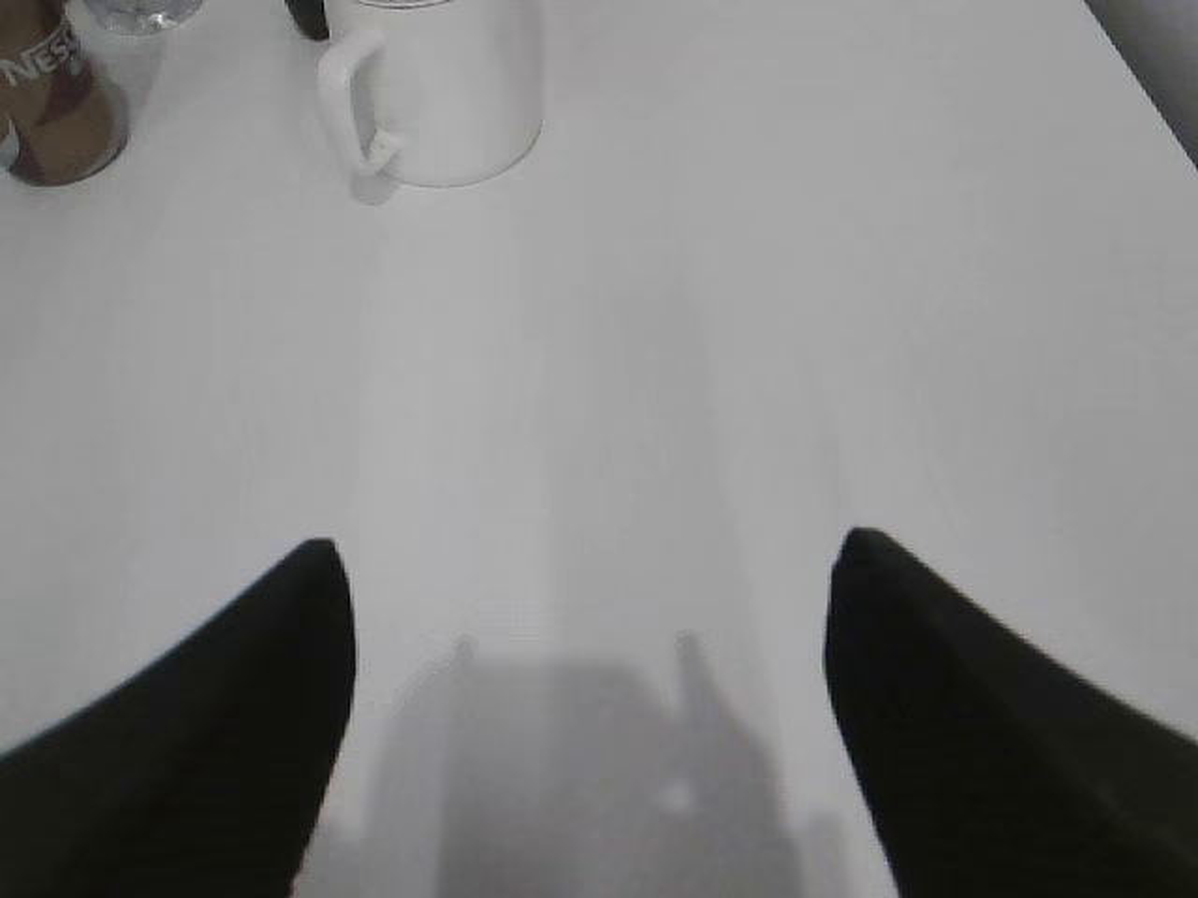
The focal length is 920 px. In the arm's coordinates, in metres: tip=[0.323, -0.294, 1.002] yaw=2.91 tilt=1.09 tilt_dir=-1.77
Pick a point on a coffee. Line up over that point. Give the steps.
Coffee: at (64, 126)
Where the gripper would land: (626, 874)
Offset right in the image ≈ -0.218 m
Offset up in the image ≈ 0.281 m
Image right, in the arm's axes = (cos(yaw), sin(yaw)) = (cos(2.91), sin(2.91)) = (-0.973, 0.230)
Image up, in the arm's axes = (-sin(yaw), cos(yaw)) = (-0.230, -0.973)
Move = offset right * image right + offset up * image up = -0.218 * (-0.973, 0.230) + 0.281 * (-0.230, -0.973) = (0.147, -0.324) m
Goal = tip + move = (0.323, -0.294) + (0.147, -0.324) = (0.470, -0.618) m
Distance to move = sqrt(0.147^2 + (-0.324)^2) = 0.356 m
Lined up before the move (within 0.02 m)? 0.356 >= 0.02, so no
